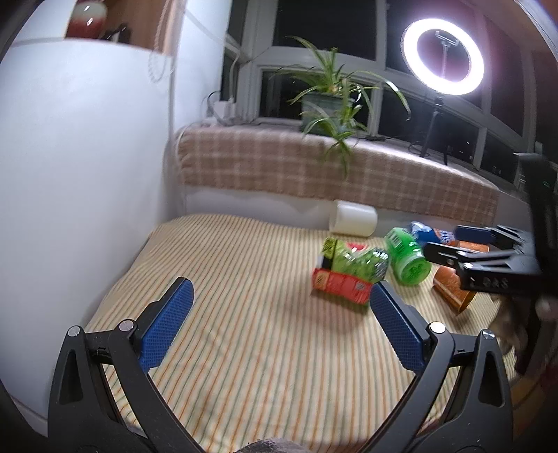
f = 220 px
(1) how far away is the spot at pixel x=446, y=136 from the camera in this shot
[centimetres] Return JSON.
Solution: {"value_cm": 101.1}
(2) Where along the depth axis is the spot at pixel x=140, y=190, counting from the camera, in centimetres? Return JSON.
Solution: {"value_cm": 37.7}
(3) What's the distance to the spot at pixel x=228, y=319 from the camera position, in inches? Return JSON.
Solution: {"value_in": 9.8}
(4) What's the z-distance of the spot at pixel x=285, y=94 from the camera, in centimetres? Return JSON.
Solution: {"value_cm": 107.3}
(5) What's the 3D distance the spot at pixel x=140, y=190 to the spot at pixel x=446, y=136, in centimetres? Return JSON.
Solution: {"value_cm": 159.3}
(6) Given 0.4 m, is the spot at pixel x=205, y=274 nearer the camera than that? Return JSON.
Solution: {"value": true}
